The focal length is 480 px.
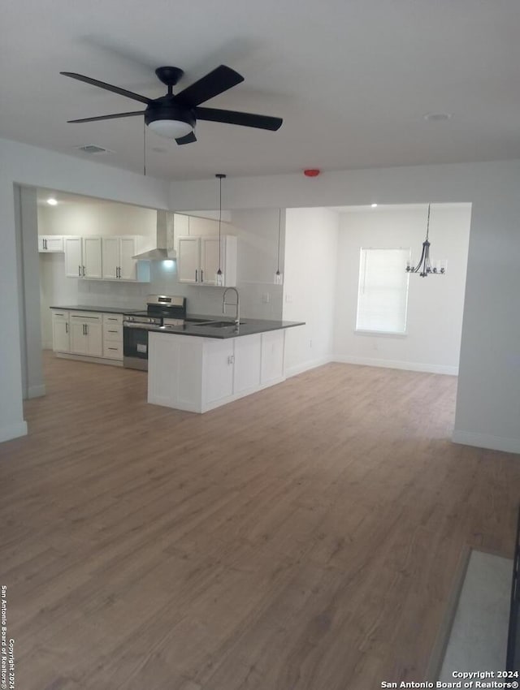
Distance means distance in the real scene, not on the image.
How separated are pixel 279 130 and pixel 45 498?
3221 millimetres

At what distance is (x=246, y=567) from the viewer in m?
2.66

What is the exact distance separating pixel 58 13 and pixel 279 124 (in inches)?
47.0

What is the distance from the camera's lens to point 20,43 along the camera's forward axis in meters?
2.40

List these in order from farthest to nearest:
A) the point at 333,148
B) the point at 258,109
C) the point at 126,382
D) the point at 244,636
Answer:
1. the point at 126,382
2. the point at 333,148
3. the point at 258,109
4. the point at 244,636

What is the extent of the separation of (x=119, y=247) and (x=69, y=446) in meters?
4.57

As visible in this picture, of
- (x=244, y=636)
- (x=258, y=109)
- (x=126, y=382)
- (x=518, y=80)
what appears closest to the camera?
(x=244, y=636)

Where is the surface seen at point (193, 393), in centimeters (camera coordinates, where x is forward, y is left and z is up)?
(553, 76, -55)

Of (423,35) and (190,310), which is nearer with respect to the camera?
(423,35)

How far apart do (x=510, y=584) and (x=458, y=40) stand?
108 inches

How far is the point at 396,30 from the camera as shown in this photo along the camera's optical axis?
7.05 feet

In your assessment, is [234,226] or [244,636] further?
[234,226]

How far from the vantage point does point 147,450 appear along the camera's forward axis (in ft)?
14.3

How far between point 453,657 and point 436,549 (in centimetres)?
87

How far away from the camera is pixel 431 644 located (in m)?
2.14

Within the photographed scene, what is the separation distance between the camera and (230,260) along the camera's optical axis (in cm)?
733

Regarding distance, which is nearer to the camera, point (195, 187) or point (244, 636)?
point (244, 636)

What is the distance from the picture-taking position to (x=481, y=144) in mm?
3934

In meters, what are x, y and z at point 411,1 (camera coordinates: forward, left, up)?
(1.92, -0.60, 1.37)

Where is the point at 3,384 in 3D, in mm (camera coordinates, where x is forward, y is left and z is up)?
(4422, 2351, -361)

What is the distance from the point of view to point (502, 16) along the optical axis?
2.00 meters

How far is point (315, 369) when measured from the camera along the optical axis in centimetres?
839

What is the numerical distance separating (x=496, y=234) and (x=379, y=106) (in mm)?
2093
